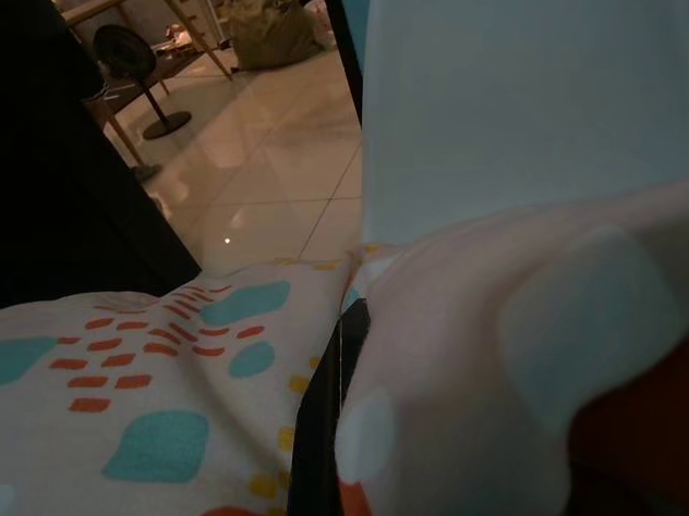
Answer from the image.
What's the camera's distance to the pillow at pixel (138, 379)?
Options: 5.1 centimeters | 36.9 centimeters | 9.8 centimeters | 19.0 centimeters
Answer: 9.8 centimeters
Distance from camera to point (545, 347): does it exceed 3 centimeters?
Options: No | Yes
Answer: Yes
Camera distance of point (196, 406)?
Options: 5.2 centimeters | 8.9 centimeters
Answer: 8.9 centimeters
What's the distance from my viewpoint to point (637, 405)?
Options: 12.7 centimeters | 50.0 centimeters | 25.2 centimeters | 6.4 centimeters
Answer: 6.4 centimeters
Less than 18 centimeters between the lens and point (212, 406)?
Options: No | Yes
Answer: Yes
